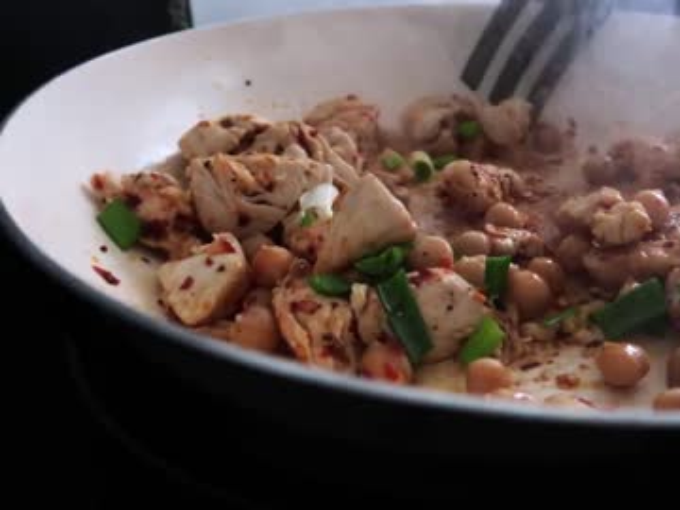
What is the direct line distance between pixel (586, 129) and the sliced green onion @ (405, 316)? 0.120 meters
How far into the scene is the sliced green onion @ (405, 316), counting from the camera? 0.358 meters
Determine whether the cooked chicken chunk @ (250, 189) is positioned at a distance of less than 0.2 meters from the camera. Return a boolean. false
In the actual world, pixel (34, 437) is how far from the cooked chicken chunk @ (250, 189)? 0.074 meters
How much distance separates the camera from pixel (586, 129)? 0.459 meters
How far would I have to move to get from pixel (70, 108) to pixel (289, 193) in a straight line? 0.054 meters
